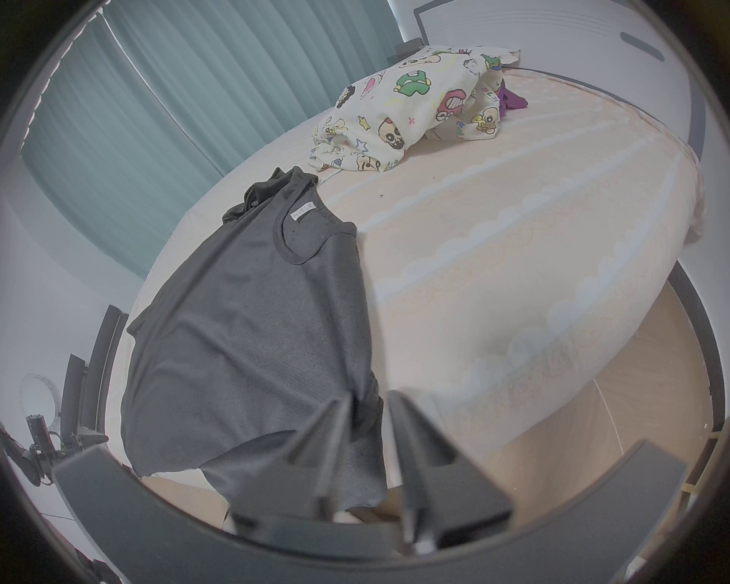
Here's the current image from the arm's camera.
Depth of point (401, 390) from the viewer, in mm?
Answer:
Around 101 mm.
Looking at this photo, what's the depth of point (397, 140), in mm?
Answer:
Approximately 193 mm.
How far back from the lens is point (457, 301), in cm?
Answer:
Maybe 11.1 cm.
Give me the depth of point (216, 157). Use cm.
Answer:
Around 107.8 cm.
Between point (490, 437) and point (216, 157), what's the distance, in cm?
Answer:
My estimate is 189.2 cm.
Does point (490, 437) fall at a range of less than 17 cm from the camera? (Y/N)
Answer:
Y
